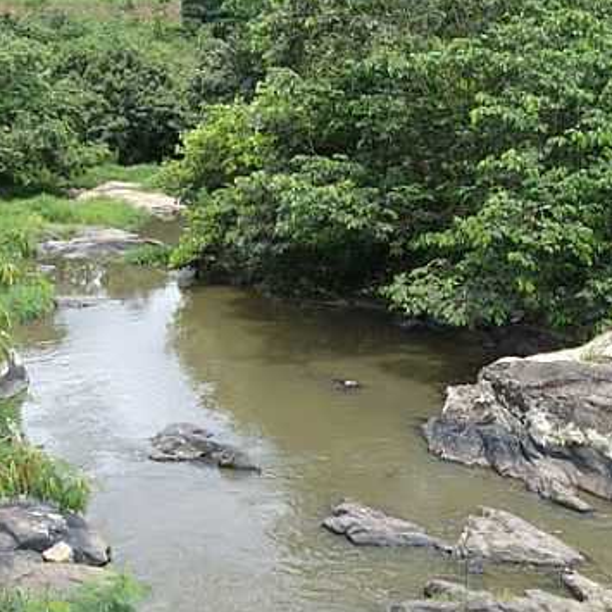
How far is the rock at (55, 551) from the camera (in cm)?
1117.2
